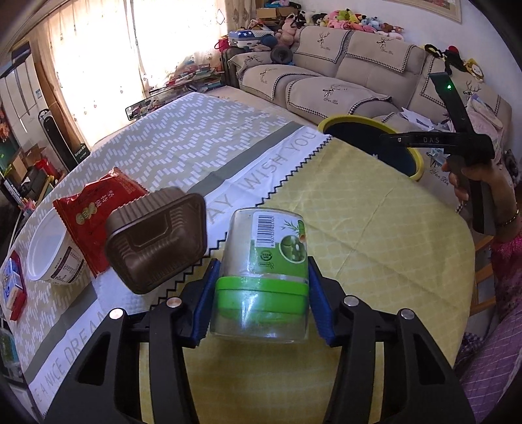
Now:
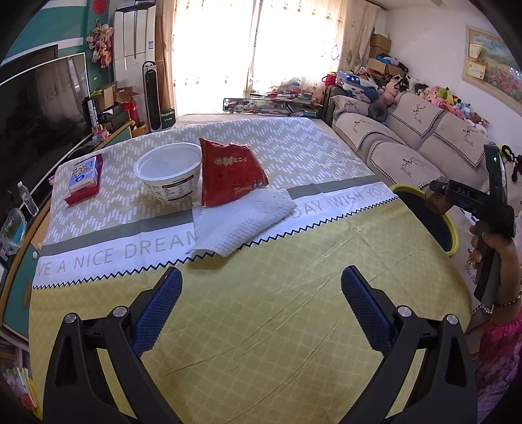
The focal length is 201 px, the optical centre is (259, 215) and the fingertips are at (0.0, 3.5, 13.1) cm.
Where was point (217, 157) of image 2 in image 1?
[76, 215]
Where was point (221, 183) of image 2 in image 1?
[97, 239]
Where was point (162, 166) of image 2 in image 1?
[51, 244]
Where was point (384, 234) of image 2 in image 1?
[331, 197]
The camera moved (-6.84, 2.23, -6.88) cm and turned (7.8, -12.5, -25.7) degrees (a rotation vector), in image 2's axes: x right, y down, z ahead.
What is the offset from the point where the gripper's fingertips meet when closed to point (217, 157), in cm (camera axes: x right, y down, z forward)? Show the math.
Match in image 1: (76, 215)
Lens distortion: too large to triangulate
Depth ≈ 22.1 cm
Right of the camera ≈ -4.8 cm
Down from the camera ≈ -6.6 cm
From the fingertips = (right, down, depth) - fingertips = (-4.8, -6.6, 22.1) - (0.0, 3.5, 13.1) = (-4.8, -10.1, 9.0) cm
If I closed now, would that point be between the fingertips? no
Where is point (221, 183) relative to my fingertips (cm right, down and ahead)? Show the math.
Match in image 1: (97, 239)
Lens distortion: too large to triangulate
Depth ≈ 23.2 cm
Right of the camera = (x - centre x) * depth / focal length = (221 - 259) * 23.2 / 201 = -4.4 cm
Down from the camera = (y - centre y) * depth / focal length = (183 - 215) * 23.2 / 201 = -3.7 cm
From the fingertips = (right, down, depth) - fingertips = (-4.4, -3.7, 23.2) - (0.0, 3.5, 13.1) = (-4.4, -7.2, 10.1) cm
If I closed now, would that point be between the fingertips? no
